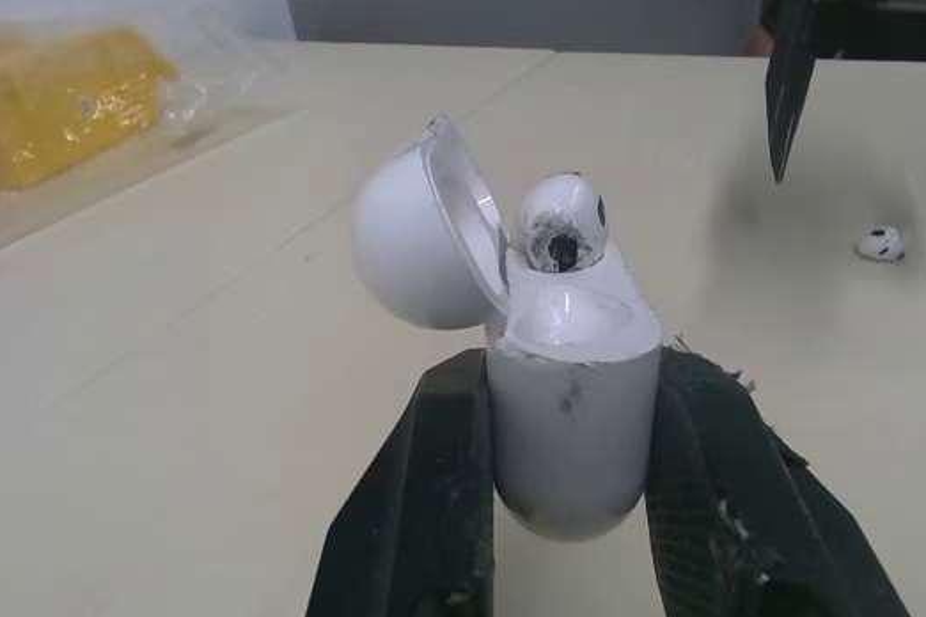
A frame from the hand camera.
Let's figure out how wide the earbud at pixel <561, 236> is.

1.0 cm.

